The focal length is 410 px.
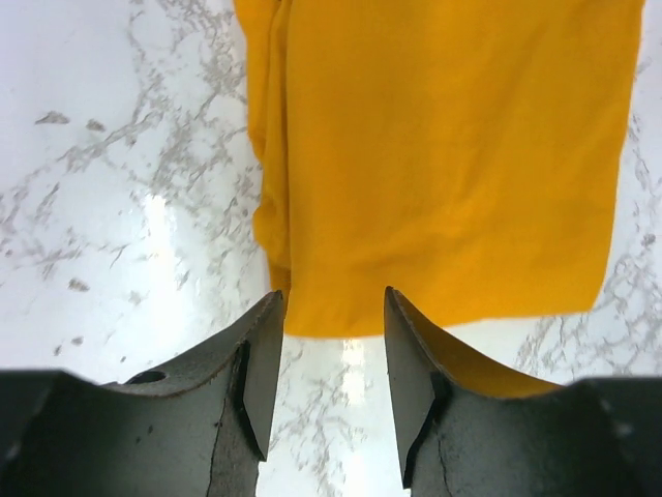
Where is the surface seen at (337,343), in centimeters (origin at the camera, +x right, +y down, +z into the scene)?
(0.1, 6.2, 27.0)

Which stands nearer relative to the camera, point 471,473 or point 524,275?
point 471,473

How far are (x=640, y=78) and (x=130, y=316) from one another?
37.6 cm

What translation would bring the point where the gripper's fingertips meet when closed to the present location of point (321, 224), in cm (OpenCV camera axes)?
(-0.7, -3.3, 7.0)

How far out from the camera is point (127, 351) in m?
0.243

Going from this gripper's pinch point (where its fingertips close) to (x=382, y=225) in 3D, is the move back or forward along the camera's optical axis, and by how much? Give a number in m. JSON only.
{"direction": "forward", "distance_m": 0.081}

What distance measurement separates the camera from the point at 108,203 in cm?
22.7

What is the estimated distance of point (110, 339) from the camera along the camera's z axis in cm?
23.9

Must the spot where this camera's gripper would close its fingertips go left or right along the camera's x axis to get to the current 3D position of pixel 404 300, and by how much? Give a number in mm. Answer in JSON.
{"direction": "right", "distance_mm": 24}

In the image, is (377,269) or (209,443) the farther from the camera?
(377,269)

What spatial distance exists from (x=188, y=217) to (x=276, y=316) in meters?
0.133

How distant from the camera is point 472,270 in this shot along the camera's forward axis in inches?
9.68

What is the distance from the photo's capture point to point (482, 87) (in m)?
0.232

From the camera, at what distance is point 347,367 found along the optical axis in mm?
275

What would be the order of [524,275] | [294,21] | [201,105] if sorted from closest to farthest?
[294,21] < [201,105] < [524,275]

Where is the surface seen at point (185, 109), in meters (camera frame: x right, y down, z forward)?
(-0.085, -0.079, 0.227)

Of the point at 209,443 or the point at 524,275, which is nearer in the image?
the point at 209,443

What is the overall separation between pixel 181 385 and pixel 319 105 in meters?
0.171

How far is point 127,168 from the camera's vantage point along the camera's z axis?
22.6cm

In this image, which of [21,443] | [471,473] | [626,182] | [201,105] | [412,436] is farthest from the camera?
[626,182]

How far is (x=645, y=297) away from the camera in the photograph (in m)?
0.319

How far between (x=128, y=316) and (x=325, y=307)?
0.386 ft

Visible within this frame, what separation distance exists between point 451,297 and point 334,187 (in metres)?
0.098

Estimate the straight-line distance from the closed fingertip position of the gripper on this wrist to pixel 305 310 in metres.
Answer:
0.079

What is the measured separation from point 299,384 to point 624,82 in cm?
27.8

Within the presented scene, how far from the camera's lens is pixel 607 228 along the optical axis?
26.1 cm

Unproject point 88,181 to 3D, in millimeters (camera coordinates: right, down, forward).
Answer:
(-137, -38, 223)
